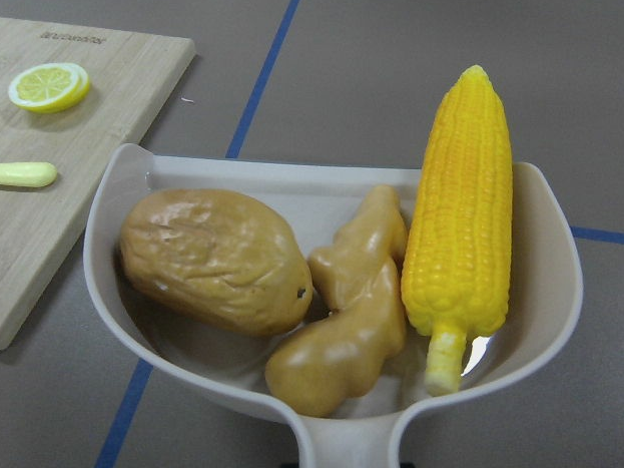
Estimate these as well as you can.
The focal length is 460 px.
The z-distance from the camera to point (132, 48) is forty-five centimetres.
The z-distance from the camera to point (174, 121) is forty-one centimetres.
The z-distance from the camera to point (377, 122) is forty-one centimetres.
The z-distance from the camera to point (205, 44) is forty-eight centimetres.
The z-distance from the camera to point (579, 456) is twenty-five centimetres.
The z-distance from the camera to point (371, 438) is fourteen centimetres.
